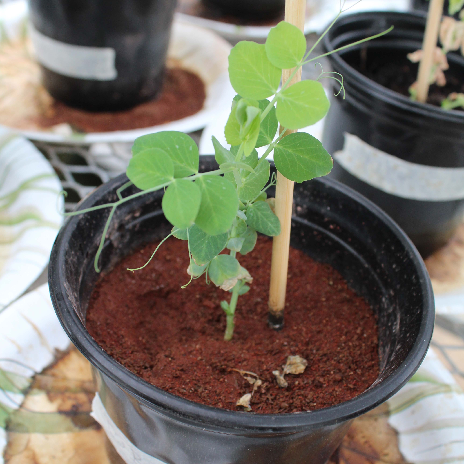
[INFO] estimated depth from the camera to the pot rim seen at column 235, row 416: 0.276 m
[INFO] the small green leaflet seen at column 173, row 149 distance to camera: 0.285 m
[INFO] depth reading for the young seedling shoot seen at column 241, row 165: 0.281 m
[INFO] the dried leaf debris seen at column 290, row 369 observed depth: 0.342 m
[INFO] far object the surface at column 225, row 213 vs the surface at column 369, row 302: The surface at column 369, row 302
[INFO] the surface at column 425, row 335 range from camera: 0.309 m
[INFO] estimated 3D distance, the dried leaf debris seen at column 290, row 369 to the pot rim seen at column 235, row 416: 0.071 m
